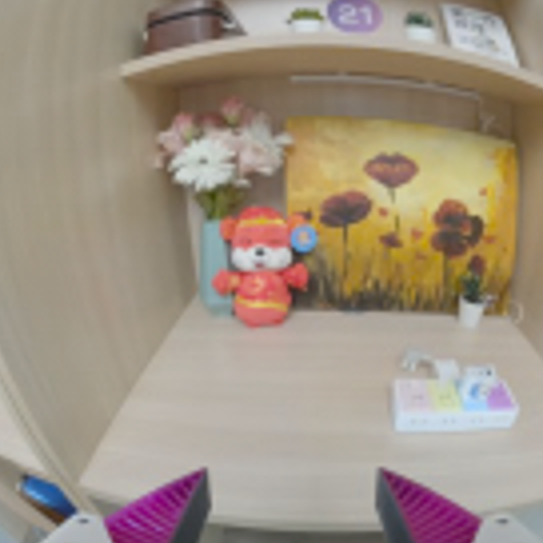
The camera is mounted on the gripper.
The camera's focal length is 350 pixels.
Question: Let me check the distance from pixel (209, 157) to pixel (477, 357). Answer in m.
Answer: 0.59

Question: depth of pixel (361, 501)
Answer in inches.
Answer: 12

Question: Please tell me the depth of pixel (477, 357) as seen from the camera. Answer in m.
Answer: 0.53

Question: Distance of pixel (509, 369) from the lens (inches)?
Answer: 19

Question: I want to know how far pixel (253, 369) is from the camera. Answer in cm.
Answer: 56

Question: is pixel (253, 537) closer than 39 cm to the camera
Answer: No.

